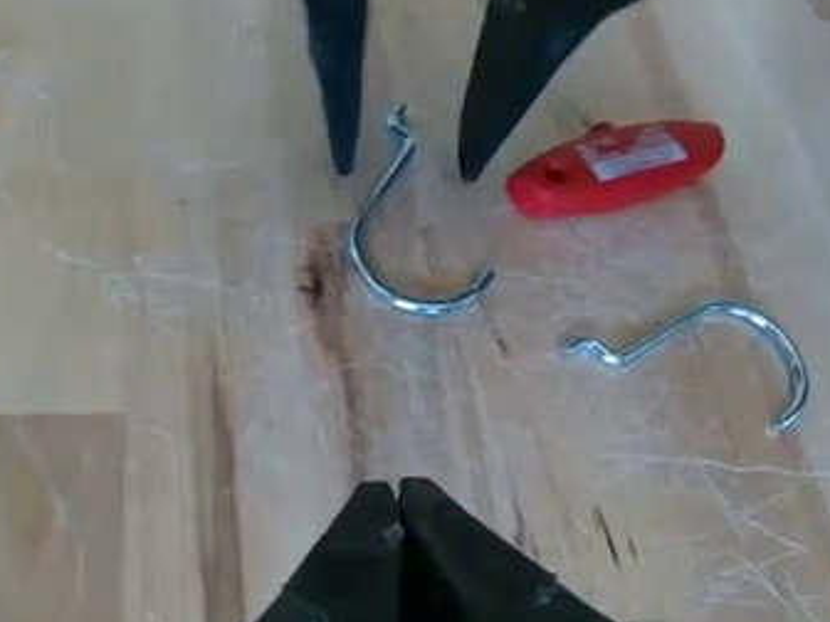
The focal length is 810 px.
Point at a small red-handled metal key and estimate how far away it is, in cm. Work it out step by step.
Position in the image: (628, 164)
Opposite edges: (605, 125), (627, 206)
Size in pixels = sqrt((627 - 605)^2 + (206 - 125)^2) = 84 px
Physical size ≈ 2.6 cm
Depth = focal length * physical size / size in pixels = 810 * 2.6 / 84 = 25.1 cm
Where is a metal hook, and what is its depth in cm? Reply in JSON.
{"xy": [715, 309], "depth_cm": 23.7}
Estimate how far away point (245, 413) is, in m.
0.196
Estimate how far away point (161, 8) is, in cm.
25.2
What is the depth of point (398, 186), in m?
0.237
